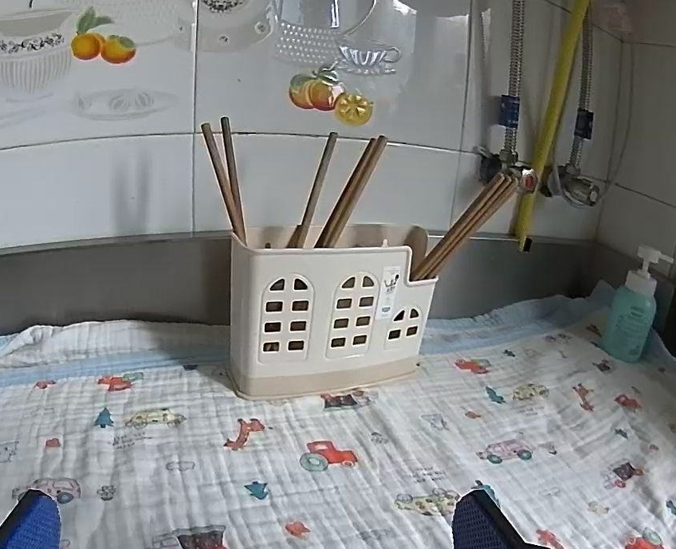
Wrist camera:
1. farther from camera: point column 302, row 159 or point column 293, row 380? Answer in a sentence.
Between point column 302, row 159 and point column 293, row 380, the more distant from the lens is point column 302, row 159.
2. Give me the depth of point column 270, row 154. Report lengths in cm. Answer in a sentence.
The camera sees point column 270, row 154 at a depth of 52.0 cm.
3. What's the camera's distance to point column 279, row 260? Report lengths in cm. Answer in a sentence.
As far as I can tell, point column 279, row 260 is 38.7 cm from the camera.
4. How far off is point column 447, row 278 from whoever took this picture? Report lengths in cm. Answer in a sentence.
The distance between the lens and point column 447, row 278 is 63.6 cm.
5. camera to point column 282, row 175 distance pls
Report lengths in cm. Answer in a sentence.
Along the camera's viewing axis, point column 282, row 175 is 53.3 cm out.
